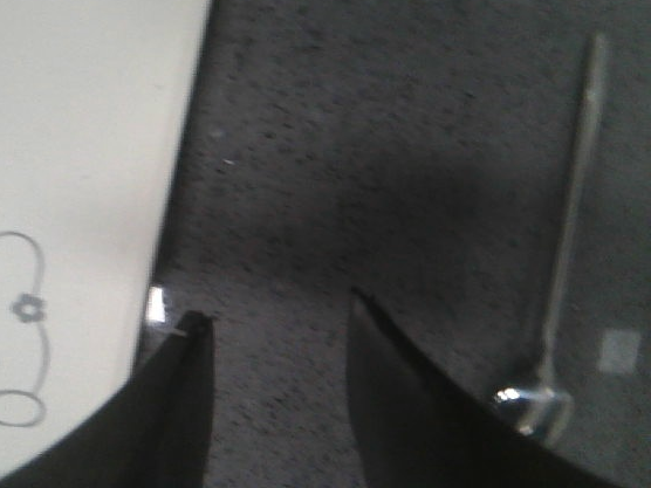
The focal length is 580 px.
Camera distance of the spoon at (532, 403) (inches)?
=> 9.3 inches from the camera.
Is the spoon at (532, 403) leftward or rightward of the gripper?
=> From what I can see, right.
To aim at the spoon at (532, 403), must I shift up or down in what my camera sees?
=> Down, in the camera frame.
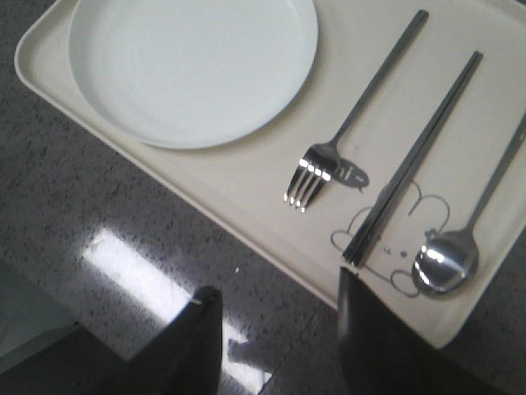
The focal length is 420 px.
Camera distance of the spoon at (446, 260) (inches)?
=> 10.9 inches from the camera.
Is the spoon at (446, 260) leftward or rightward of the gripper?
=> From what I can see, right.
